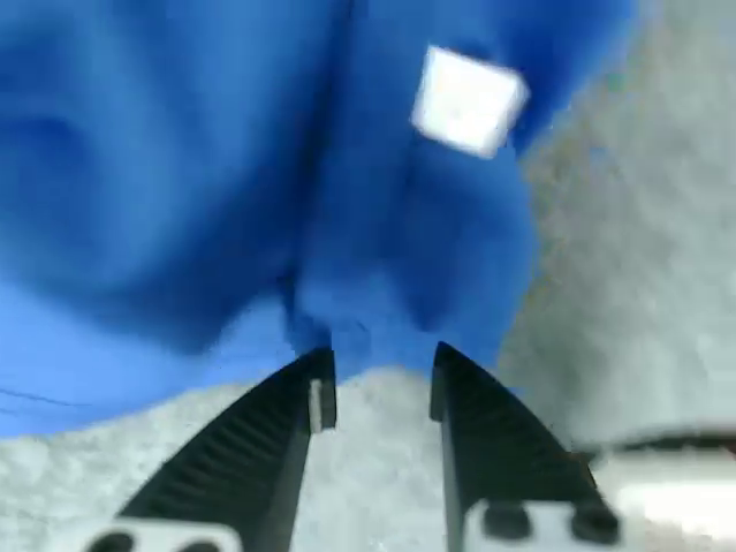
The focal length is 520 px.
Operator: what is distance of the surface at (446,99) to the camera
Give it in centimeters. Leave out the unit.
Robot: 12.2
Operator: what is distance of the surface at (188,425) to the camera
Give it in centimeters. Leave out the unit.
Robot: 17.0
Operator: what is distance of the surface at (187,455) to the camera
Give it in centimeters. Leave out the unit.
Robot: 9.2
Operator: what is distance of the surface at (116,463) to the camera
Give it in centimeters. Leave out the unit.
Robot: 17.5
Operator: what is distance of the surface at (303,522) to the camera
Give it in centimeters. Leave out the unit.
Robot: 19.4
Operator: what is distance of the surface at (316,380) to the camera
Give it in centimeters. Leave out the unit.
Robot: 12.0
